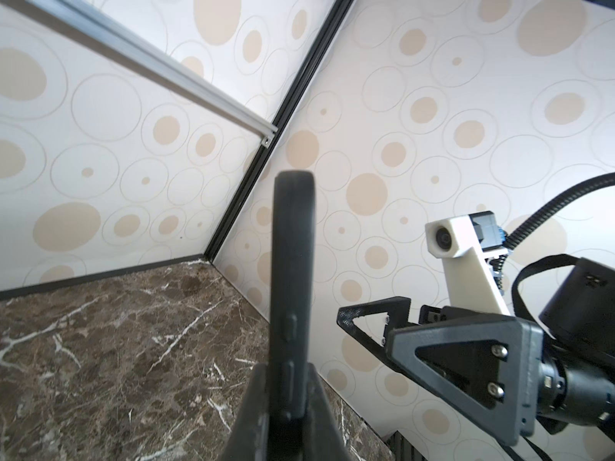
<question>Pick the nearer of pixel (491, 264) and the spot @ (292, 299).</question>
<answer>the spot @ (292, 299)</answer>
<question>Measure the straight-line distance from the spot @ (292, 299) to pixel (346, 188).</question>
<answer>About 68.0 cm, straight-line.</answer>
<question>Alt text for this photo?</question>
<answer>A wrist-camera view of a robot arm with a black gripper and a small camera, beside circle-patterned walls and a brown veined surface.</answer>
<question>Could you estimate how far pixel (116, 218) is from the camera?</question>
<answer>51.1 cm.</answer>
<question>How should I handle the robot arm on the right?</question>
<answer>Power it off first, and avoid tugging its cables.</answer>
<question>quick q: pixel (50, 26) under 10 cm from the cam? Return a boolean.</question>
<answer>false</answer>
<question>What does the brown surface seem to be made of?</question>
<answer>It looks like dark brown marble or a marble-patterned laminate with pale veins.</answer>
